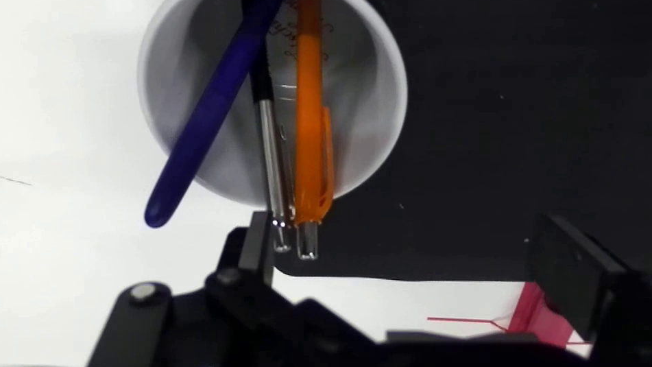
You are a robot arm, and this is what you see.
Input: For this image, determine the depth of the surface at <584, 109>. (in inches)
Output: 10.3in
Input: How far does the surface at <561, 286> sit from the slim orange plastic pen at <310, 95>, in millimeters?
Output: 105mm
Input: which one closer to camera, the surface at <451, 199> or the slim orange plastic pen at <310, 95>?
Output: the slim orange plastic pen at <310, 95>
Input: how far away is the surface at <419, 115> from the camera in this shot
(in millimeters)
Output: 266mm
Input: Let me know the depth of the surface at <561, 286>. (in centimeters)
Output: 14.2cm
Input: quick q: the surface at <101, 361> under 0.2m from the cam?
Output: yes
